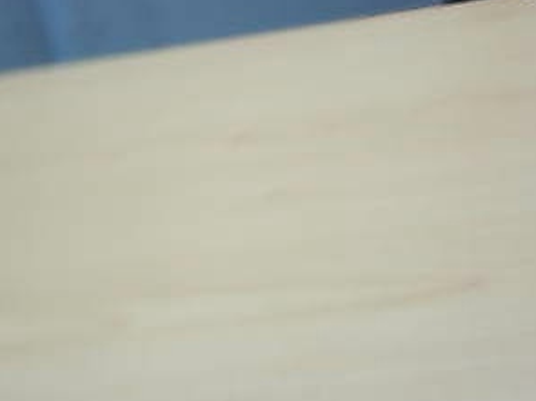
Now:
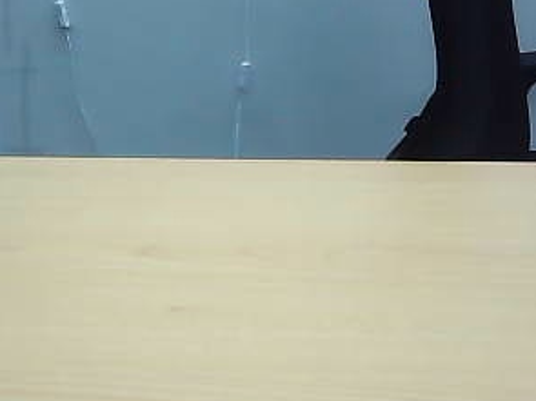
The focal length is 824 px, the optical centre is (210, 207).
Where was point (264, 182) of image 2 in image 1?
[336, 47]
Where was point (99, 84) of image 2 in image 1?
out of view
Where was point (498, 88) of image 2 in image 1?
out of view
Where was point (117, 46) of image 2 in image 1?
out of view
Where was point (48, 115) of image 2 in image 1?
out of view
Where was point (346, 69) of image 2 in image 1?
out of view
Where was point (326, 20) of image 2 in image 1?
out of view
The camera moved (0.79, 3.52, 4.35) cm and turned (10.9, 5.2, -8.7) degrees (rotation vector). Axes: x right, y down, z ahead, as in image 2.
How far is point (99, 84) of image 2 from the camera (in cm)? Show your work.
Match in image 1: out of view, so can't triangulate
Estimated depth ≈ 203.4 cm
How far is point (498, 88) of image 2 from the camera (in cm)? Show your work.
Match in image 1: out of view, so can't triangulate
Estimated depth ≈ 142.7 cm
